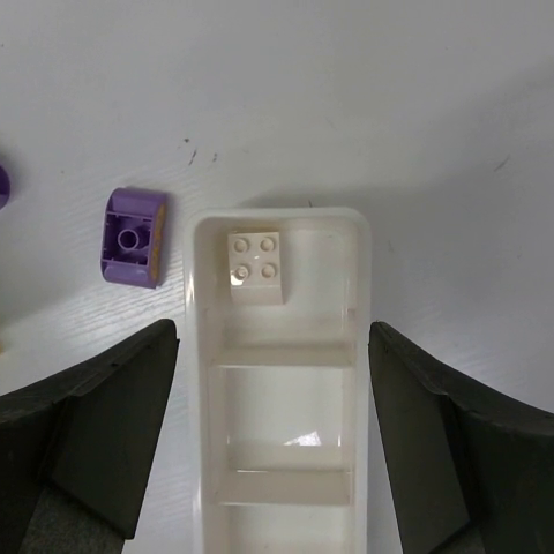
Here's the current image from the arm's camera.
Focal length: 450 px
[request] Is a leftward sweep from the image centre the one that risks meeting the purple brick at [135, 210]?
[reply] yes
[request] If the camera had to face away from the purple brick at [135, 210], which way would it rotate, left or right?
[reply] right
